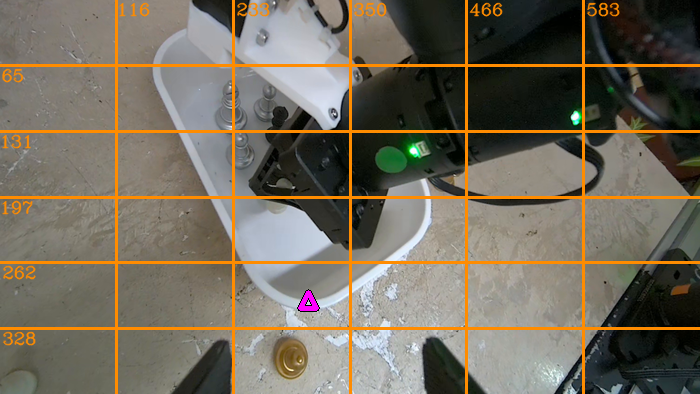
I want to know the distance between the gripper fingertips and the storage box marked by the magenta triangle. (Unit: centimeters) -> About 11.3cm
